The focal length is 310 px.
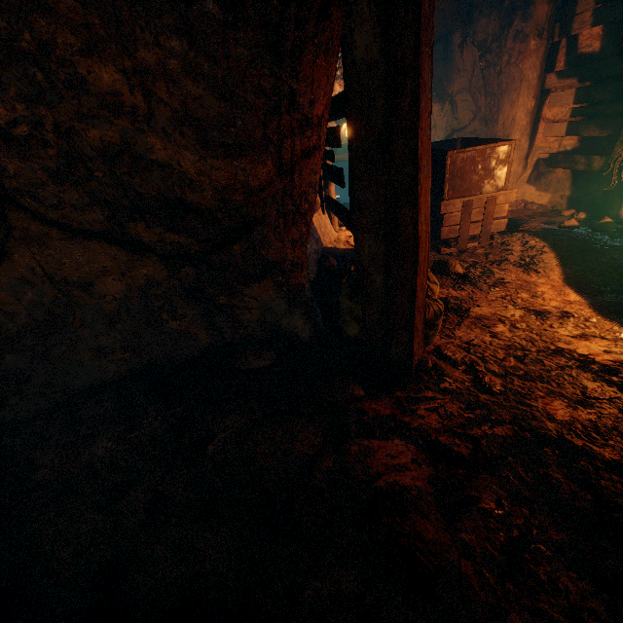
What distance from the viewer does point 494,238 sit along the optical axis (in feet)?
16.7

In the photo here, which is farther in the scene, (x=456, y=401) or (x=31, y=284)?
(x=31, y=284)

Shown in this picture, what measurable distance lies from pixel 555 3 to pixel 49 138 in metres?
7.87

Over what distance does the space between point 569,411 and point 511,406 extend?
0.37 meters

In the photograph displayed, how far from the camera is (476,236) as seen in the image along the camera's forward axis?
212 inches

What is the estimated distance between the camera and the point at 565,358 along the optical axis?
2727 millimetres

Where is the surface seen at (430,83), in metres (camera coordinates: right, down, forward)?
(0.70, -1.35, 1.84)

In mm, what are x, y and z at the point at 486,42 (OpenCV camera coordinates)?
(4089, -6298, 7289)

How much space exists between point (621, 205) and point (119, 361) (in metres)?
8.06

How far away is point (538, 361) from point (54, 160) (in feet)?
13.8

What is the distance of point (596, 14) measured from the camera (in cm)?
482

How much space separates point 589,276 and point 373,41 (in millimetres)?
3992

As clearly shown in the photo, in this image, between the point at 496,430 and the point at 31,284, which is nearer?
the point at 496,430

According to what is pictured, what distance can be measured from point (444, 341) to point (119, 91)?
3.32m

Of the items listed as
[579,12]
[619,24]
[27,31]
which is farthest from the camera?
[579,12]

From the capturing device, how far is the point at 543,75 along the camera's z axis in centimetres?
587

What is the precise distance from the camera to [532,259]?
4422mm

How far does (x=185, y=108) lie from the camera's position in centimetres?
214

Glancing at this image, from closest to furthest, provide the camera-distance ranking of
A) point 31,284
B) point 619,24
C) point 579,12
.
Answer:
1. point 31,284
2. point 619,24
3. point 579,12

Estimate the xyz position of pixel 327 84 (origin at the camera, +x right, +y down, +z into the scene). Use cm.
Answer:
(13, -180, 247)

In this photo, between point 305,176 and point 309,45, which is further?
point 305,176

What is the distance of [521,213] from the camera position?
20.7 feet

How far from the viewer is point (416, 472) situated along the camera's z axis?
211 cm
